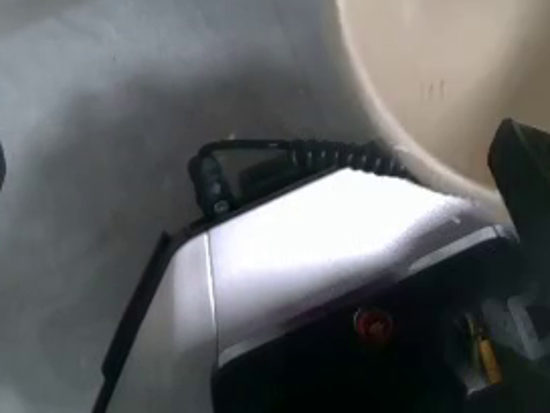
In this image, which is closer: pixel (45, 140) or pixel (233, 373)?
A: pixel (233, 373) B: pixel (45, 140)
A
In this image, which is closer: pixel (439, 387) or pixel (191, 365)?
A: pixel (191, 365) B: pixel (439, 387)
A
In this image, which is closer: pixel (191, 290) or pixel (7, 318)?
A: pixel (191, 290) B: pixel (7, 318)
A
Work out how far pixel (391, 248) is from the camera's viewpoint.
A: 150 centimeters B: 89 centimeters C: 53 centimeters
C
Based on this photo, what's the distance between pixel (439, 387) and pixel (391, 248)?
A: 14 centimeters B: 6 centimeters C: 10 centimeters D: 4 centimeters
A
What's the straight distance from pixel (233, 373) over to pixel (191, 290)?
A: 2 centimeters B: 8 centimeters C: 4 centimeters D: 1 centimeter
B
How much distance lies between pixel (7, 318) and pixel (45, 140), point to point?
A: 31 centimeters B: 20 centimeters
B
